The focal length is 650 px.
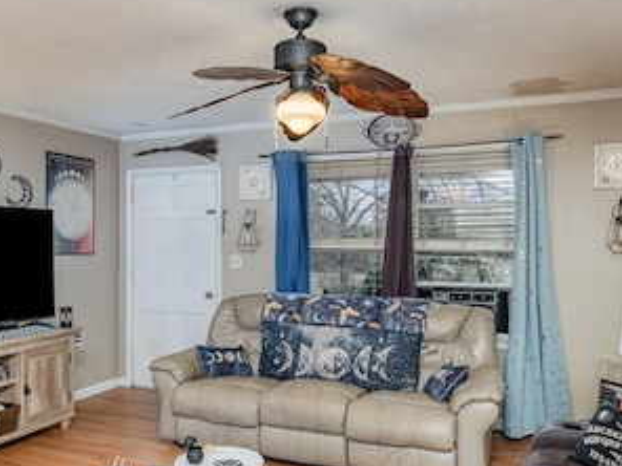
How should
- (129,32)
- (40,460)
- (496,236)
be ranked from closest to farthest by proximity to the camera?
(129,32) → (40,460) → (496,236)

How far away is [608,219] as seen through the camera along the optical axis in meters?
4.55

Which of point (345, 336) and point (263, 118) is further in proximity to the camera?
point (263, 118)

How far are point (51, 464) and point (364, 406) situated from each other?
198cm

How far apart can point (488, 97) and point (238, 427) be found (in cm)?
285

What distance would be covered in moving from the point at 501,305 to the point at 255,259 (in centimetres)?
204

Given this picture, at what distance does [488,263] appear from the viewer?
4.91 meters

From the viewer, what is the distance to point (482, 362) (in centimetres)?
413

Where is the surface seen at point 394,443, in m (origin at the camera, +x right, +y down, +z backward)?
(0.46, 1.19, -3.67)

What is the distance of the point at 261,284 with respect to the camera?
18.1ft

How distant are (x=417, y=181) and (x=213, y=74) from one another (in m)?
2.66

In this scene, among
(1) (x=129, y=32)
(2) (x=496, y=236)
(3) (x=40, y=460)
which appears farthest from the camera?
(2) (x=496, y=236)

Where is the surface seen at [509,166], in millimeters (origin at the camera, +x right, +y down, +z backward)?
(1444, -485, -4769)

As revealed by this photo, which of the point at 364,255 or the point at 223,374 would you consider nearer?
the point at 223,374

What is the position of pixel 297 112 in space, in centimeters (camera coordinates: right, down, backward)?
(-6, -52, -277)

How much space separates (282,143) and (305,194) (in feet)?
1.55

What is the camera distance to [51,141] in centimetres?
530

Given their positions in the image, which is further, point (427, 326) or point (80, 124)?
point (80, 124)

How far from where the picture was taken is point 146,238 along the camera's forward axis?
6006 millimetres

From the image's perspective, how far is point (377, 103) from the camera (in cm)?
319

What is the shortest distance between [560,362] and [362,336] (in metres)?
1.43

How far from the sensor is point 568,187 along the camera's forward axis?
15.2ft

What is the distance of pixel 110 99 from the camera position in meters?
4.58
